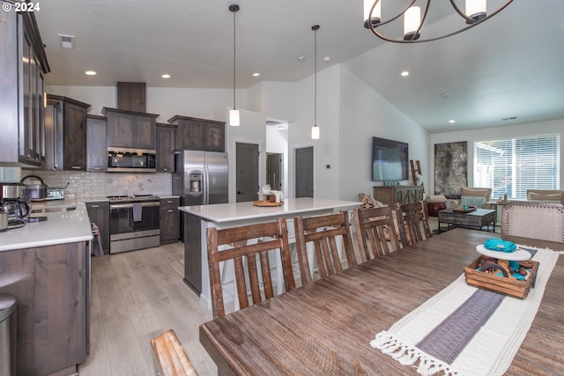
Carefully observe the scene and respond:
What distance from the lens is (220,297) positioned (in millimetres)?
1051

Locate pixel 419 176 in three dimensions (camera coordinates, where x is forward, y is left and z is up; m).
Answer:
(8.14, -4.23, 0.35)

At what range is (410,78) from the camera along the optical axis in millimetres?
5840

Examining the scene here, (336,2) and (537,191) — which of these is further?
(537,191)

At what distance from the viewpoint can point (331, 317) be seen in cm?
93

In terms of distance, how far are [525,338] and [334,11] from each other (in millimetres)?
3796

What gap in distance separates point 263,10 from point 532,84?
567cm

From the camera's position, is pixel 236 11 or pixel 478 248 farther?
pixel 236 11

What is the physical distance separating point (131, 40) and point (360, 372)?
13.8 feet

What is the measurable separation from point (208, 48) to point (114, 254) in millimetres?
3511

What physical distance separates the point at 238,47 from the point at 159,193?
122 inches

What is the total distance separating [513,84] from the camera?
17.7 ft

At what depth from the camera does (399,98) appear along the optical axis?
6781 mm

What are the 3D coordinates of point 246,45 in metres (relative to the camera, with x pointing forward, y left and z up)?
(3.99, 0.54, 2.15)

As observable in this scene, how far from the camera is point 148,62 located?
162 inches

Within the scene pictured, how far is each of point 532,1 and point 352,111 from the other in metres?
3.05

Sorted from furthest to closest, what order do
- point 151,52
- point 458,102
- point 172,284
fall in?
point 458,102, point 151,52, point 172,284

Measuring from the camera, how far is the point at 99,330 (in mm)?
2182

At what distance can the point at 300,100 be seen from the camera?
6.27 meters

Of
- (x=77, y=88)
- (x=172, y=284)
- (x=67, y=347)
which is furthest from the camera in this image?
(x=77, y=88)

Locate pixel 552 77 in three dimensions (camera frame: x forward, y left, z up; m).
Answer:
(4.98, -5.08, 2.08)

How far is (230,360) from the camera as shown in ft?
2.33
